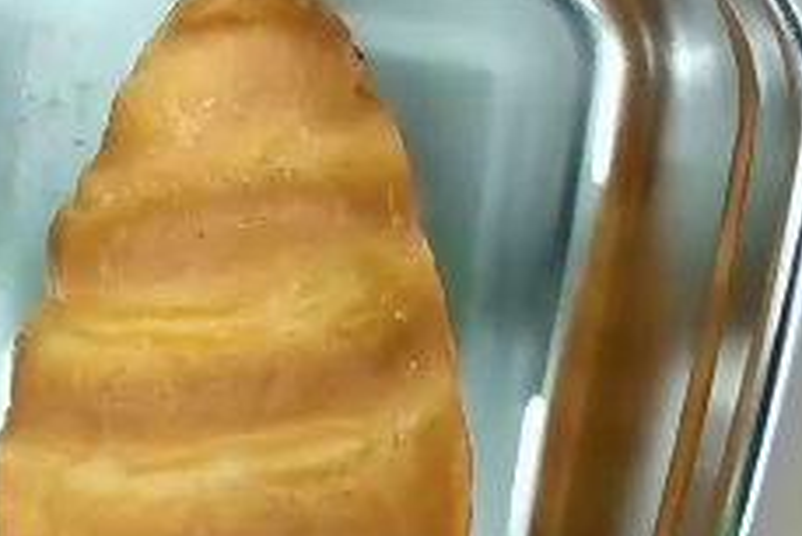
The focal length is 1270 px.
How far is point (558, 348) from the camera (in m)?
0.18
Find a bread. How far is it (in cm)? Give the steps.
Location: (229, 453)
Edges: (19, 353), (468, 489)
Apparent size = √((468 - 19)² + (489 - 353)²) = 469 px
True size ≈ 6.1 cm
Distance from the camera = focal length · true size / apparent size = 1270 · 6.1 / 469 = 16.5 cm
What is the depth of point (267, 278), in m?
0.15
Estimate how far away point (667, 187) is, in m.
0.16
